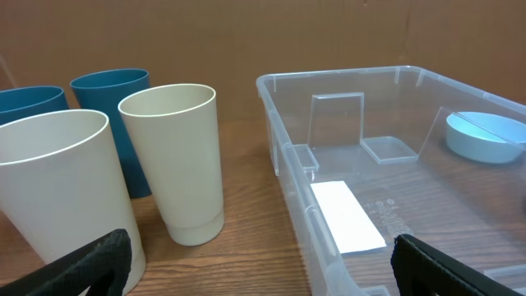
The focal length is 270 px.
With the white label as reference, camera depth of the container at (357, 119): farther.
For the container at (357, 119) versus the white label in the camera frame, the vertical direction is up.
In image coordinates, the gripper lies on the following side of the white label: left.
